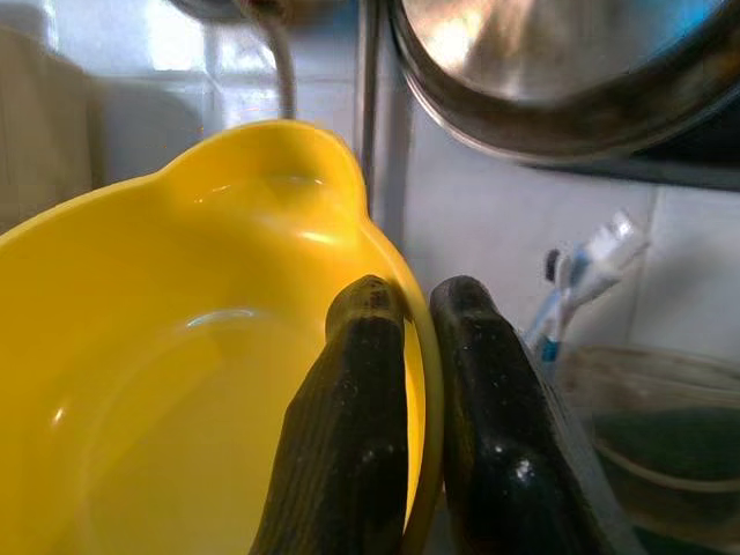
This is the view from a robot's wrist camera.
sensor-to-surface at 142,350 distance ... 14.3 cm
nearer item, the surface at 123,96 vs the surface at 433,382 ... the surface at 433,382
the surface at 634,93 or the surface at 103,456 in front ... the surface at 103,456
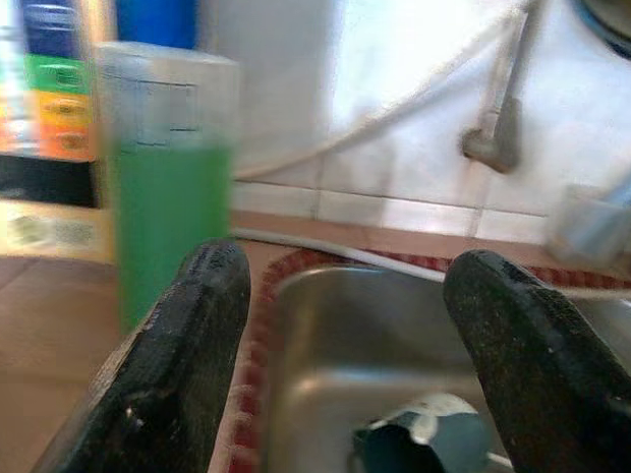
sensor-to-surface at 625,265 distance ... 45.0 cm
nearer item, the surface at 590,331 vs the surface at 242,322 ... the surface at 590,331
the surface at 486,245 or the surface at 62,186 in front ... the surface at 62,186
